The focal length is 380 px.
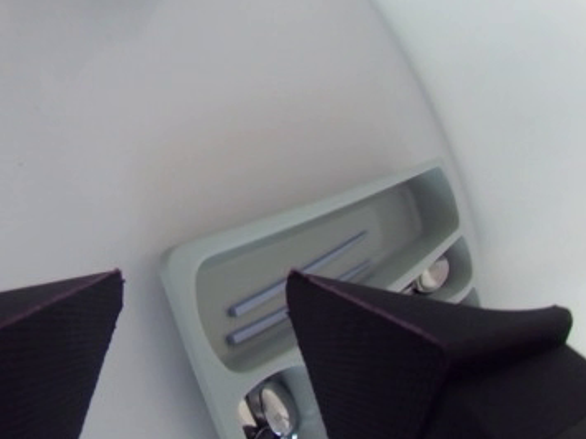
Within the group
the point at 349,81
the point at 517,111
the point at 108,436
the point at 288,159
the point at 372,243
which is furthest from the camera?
the point at 517,111

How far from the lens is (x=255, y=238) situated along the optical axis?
0.22 metres

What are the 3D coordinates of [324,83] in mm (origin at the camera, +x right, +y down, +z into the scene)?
(39, -148, 395)

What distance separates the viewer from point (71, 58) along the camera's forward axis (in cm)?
19.9

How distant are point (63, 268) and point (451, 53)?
0.66 metres

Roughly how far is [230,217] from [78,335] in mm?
189

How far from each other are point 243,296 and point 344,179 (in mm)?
172

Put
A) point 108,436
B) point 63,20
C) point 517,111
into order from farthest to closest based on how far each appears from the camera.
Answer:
point 517,111, point 63,20, point 108,436

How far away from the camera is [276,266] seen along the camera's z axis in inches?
10.98

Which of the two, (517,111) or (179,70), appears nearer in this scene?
(179,70)

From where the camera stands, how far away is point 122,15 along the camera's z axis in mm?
234

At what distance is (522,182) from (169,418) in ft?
2.13

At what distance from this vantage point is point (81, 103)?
0.20 meters

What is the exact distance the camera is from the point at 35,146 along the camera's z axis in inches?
6.84

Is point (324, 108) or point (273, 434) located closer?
point (273, 434)

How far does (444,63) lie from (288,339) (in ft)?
1.87

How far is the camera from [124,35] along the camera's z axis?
0.23 meters

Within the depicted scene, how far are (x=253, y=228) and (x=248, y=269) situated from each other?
48mm

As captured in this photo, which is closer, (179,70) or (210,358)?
(210,358)

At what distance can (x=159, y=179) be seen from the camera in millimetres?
229

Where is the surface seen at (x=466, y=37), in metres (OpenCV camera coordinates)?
(0.319, -0.298, 0.550)

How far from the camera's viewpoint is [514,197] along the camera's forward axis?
607 millimetres

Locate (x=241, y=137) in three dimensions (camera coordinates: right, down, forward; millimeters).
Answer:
(-39, -64, 288)
